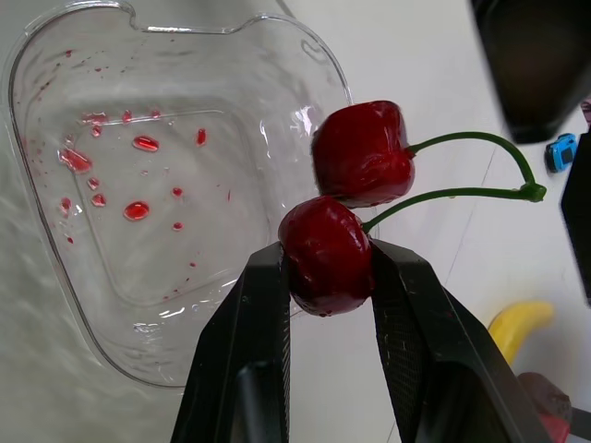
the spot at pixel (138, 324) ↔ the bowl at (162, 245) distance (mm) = 44
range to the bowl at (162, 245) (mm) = 200
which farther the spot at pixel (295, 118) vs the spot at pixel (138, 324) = spot at pixel (295, 118)
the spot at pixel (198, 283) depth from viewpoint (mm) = 211
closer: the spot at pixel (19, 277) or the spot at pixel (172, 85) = spot at pixel (19, 277)
